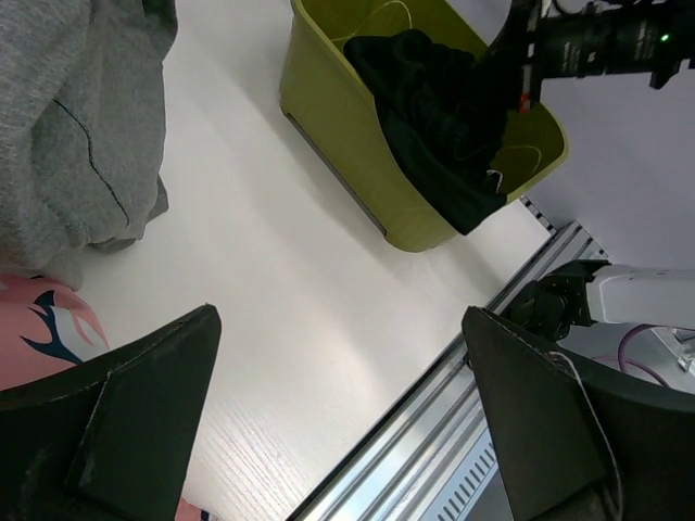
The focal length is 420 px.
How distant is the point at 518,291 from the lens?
2.146ft

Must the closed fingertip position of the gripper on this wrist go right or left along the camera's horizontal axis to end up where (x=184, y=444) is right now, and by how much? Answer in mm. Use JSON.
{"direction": "left", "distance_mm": 44}

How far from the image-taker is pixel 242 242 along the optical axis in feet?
1.684

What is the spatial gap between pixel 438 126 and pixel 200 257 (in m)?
0.301

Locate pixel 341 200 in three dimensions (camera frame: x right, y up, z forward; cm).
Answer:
(-1.1, 9.1, 60.1)

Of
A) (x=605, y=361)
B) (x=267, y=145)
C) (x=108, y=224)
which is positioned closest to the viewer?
(x=108, y=224)

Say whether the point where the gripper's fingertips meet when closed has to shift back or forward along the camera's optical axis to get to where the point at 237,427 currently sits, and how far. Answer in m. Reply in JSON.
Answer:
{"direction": "forward", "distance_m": 0.271}

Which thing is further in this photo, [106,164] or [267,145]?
[267,145]

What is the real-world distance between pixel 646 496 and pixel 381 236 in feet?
1.779

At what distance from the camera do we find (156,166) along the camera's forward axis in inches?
11.33

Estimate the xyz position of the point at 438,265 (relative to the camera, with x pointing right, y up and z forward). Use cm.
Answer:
(13.0, -0.1, 61.9)

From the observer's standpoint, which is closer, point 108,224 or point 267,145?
point 108,224

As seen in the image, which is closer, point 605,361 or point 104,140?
point 104,140

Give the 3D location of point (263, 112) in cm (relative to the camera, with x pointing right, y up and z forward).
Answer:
(-12.6, 22.4, 62.0)

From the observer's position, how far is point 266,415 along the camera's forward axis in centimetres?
43.6

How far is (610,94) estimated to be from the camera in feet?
2.141

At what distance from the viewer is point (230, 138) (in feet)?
1.890

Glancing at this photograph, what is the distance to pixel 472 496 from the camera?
1.572 ft

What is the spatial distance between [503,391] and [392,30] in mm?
713

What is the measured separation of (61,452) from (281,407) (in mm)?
399

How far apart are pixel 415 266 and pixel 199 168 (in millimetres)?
317

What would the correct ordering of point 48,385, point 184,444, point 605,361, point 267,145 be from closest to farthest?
point 48,385 → point 184,444 → point 267,145 → point 605,361

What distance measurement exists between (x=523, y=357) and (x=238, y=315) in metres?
0.406

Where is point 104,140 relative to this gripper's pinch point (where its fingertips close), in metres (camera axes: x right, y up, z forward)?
(-0.116, 0.079, 0.053)

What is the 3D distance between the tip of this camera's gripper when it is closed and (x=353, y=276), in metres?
0.404

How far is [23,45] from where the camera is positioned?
0.107 m

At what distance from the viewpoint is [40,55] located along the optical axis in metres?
0.112
